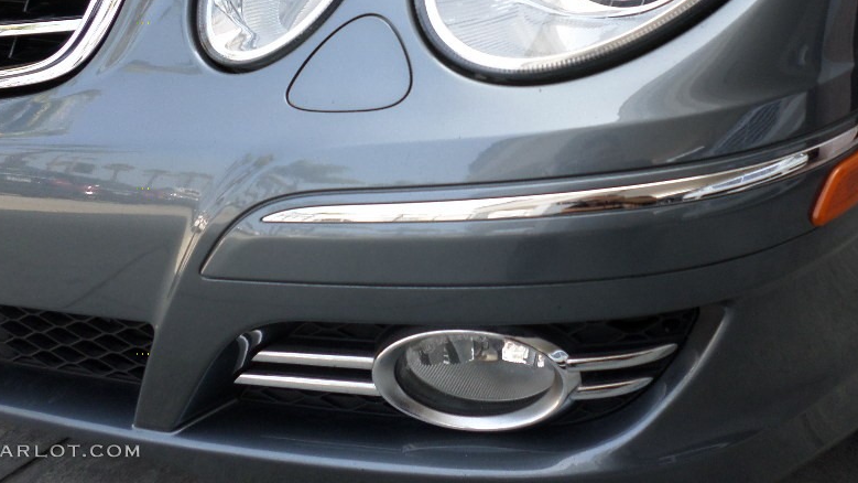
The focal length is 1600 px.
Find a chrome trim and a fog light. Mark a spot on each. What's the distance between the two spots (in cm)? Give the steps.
Chrome trim: pixel (590, 196), depth ≈ 106.2 cm
Fog light: pixel (474, 378), depth ≈ 116.3 cm
Offset across the image ≈ 16.1 cm
Depth offset = 116.3 − 106.2 = 10.1 cm
Total distance = √(offset across the image² + depth offset²) = √(16.1² + 10.1²) = 19.0 cm
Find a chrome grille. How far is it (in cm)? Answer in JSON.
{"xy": [356, 346], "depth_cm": 117.6}
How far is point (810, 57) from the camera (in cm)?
109.5
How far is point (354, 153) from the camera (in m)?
1.089
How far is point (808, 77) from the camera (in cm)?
109.3
